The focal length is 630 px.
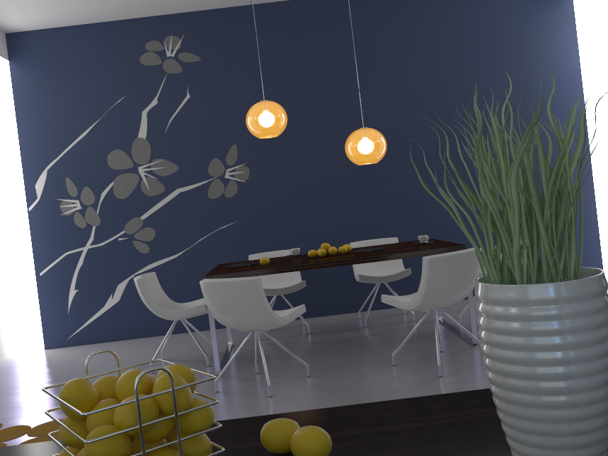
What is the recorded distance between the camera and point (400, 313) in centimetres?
663

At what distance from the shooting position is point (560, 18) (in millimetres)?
6958

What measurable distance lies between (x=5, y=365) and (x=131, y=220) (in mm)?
1930

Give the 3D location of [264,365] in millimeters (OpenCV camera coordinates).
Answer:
(-269, 926, 4255)

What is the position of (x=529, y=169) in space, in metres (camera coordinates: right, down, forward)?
(0.25, -0.06, 0.69)

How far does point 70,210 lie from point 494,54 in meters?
4.97

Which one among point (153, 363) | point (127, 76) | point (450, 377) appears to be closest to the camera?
point (450, 377)

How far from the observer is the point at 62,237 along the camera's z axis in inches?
269

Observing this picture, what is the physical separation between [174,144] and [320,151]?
1606mm

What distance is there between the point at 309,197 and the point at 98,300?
259 cm

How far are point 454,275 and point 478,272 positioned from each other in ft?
0.91

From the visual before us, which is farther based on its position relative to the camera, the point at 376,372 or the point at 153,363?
the point at 153,363

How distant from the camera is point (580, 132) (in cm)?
73

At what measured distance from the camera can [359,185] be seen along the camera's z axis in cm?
693

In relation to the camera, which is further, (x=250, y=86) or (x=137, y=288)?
(x=250, y=86)

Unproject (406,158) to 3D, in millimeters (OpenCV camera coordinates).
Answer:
(1130, -769, 6941)

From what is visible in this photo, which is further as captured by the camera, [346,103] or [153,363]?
[346,103]

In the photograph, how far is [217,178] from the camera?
22.6ft

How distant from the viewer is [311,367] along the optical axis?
4801 mm

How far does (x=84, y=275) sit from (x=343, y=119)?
333cm

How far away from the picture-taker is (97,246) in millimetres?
6856

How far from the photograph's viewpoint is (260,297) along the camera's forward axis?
4137mm

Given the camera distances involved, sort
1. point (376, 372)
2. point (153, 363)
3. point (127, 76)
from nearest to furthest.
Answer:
point (376, 372), point (153, 363), point (127, 76)
